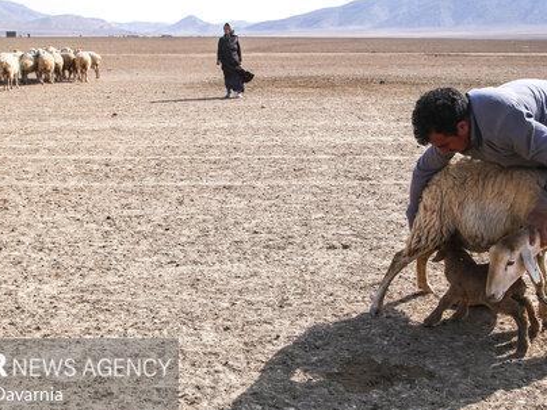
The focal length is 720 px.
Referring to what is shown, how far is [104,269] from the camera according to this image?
590 centimetres

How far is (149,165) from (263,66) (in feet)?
70.1

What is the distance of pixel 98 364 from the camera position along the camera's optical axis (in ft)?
14.3

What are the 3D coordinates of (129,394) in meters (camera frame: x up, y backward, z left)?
(-1.06, -4.06, 0.81)

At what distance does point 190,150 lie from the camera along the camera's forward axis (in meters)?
10.9

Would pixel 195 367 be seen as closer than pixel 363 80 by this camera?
Yes

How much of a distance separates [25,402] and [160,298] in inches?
59.6

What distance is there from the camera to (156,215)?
7435 mm

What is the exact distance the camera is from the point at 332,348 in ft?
14.9

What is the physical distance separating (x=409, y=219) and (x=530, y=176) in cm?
91

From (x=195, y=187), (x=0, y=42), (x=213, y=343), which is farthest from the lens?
(x=0, y=42)

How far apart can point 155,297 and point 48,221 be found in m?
2.40

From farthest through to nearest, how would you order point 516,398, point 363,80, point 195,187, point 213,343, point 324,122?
point 363,80 → point 324,122 → point 195,187 → point 213,343 → point 516,398

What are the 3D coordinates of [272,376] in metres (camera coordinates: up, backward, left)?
(-1.01, -4.22, 0.00)

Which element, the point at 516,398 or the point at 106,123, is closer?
the point at 516,398

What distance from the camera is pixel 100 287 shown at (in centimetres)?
554

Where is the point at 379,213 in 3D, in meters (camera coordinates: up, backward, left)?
(-0.08, -7.45, -1.10)

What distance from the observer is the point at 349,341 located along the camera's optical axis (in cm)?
464

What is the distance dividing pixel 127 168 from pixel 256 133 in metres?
3.31

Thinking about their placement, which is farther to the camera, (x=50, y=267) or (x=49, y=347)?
(x=50, y=267)

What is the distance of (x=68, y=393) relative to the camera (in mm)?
4059

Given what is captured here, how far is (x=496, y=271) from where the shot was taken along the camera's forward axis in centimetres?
417

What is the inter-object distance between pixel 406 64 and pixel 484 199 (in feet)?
93.9
